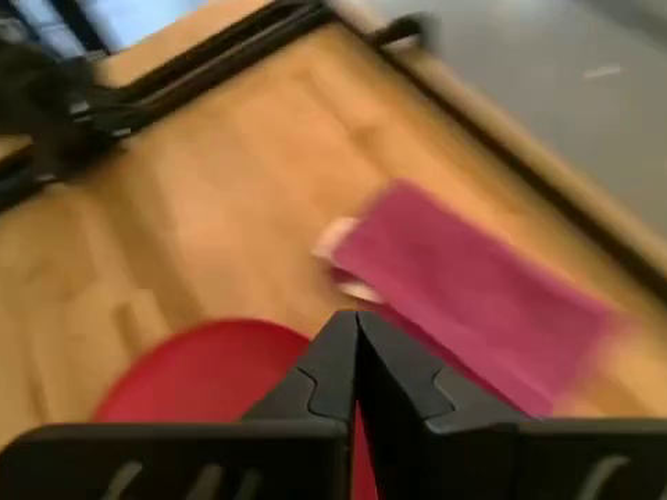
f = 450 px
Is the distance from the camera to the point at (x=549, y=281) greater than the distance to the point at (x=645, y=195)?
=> No.
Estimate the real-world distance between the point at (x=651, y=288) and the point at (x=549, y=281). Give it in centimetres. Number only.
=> 7.8
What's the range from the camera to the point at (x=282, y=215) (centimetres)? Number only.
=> 47.5
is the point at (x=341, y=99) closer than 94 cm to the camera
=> Yes.
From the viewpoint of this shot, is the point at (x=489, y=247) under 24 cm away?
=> No.
